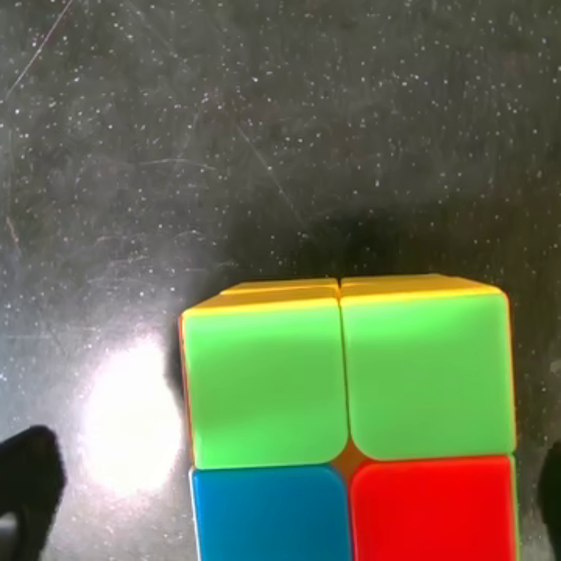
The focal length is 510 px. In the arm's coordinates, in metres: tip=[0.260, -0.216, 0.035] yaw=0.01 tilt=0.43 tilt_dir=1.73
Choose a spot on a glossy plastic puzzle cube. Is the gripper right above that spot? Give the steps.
Glossy plastic puzzle cube: at (348, 413)
Going straight down, the gripper lands at: (302, 441)
Gap right in the picture ≈ 0.008 m
Gap up in the picture ≈ 0.013 m
Picture right, in the arm's axes = (cos(yaw), sin(yaw)) = (cos(0.01), sin(0.01)) = (1.000, 0.010)
Picture up, in the arm's axes = (-sin(yaw), cos(yaw)) = (-0.010, 1.000)
Move = gap right × picture right + gap up × picture up = 0.008 × (1.000, 0.010) + 0.013 × (-0.010, 1.000) = (0.008, 0.013) m
New position = tip + move = (0.260, -0.216) + (0.008, 0.013) = (0.268, -0.203) m
Distance to move = √(0.008² + 0.013²) = 0.015 m
Lined up (within 0.02 m)? 0.015 < 0.02, so yes
